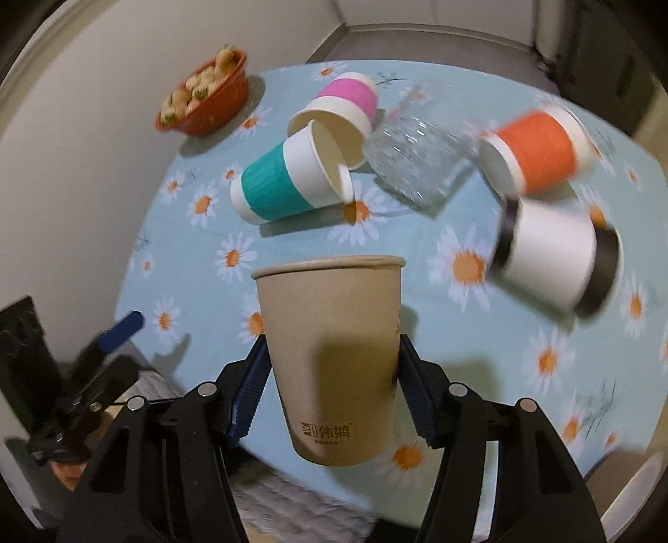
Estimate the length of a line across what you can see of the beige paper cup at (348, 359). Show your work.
Physical span ≈ 5.1 cm
Edge pixels: (273, 370), (398, 353)
Apparent span = sqrt((398 - 273)^2 + (370 - 353)^2) = 126 px
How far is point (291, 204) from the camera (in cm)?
19.5
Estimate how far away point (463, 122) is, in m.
0.14
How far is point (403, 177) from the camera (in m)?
0.19
